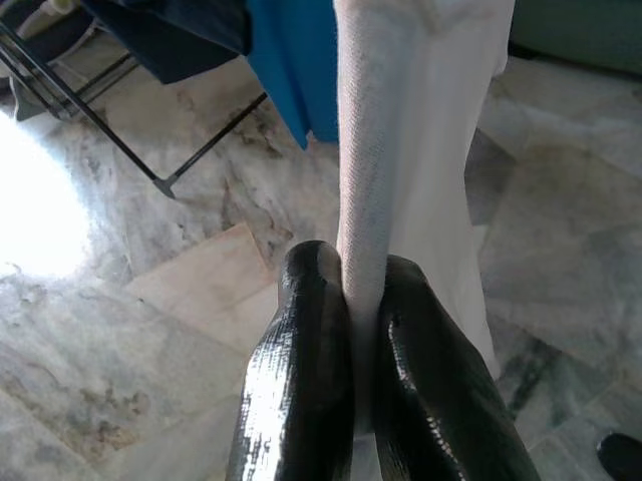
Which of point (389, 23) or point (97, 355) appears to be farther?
point (97, 355)

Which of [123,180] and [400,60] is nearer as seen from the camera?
[400,60]

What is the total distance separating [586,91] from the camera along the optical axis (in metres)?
1.007

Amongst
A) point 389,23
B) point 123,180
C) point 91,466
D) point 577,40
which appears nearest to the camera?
point 389,23

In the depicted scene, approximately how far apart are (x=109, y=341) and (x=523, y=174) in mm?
1022

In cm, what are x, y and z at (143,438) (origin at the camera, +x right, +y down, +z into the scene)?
(-34.9, 38.7, 77.4)

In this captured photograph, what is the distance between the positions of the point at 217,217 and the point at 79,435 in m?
0.557

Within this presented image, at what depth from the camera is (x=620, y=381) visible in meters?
0.651

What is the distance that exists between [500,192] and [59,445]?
3.521 feet

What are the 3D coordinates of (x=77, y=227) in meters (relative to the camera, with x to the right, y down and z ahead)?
(-0.708, -0.034, 1.148)

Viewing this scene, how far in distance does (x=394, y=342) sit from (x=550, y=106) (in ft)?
3.791

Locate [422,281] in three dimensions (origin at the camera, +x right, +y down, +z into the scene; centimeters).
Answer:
(1.7, 0.7, 7.0)

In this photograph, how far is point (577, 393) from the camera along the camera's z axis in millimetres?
654

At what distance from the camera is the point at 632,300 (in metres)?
0.729

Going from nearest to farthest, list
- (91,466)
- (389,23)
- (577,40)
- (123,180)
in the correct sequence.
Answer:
(389,23) < (91,466) < (577,40) < (123,180)

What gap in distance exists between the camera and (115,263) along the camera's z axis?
3.404ft

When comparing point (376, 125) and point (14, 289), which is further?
point (14, 289)

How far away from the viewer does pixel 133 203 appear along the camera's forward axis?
1.149 metres

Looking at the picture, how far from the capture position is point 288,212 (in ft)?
3.278

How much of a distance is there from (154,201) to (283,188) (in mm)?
384

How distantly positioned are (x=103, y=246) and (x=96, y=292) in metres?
0.146

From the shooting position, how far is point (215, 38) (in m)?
0.550

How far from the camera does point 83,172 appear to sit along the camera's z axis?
128.8 cm
